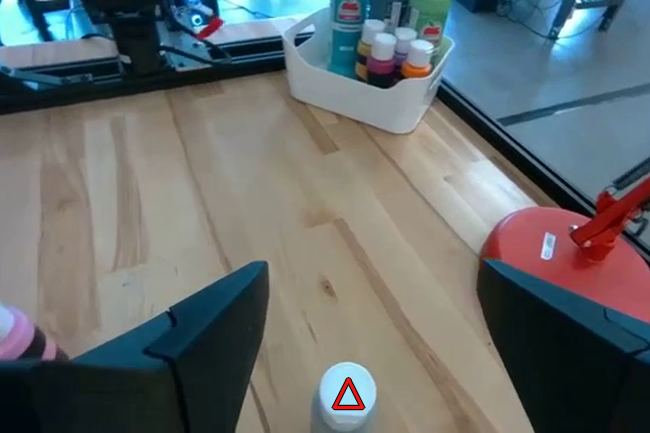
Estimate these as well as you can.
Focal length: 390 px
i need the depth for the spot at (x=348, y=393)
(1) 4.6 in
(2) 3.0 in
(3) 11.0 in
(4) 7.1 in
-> (4) 7.1 in
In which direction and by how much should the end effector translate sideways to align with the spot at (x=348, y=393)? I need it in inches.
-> 0.4 in left.
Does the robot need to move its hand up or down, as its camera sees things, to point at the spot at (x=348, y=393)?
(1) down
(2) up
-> (1) down
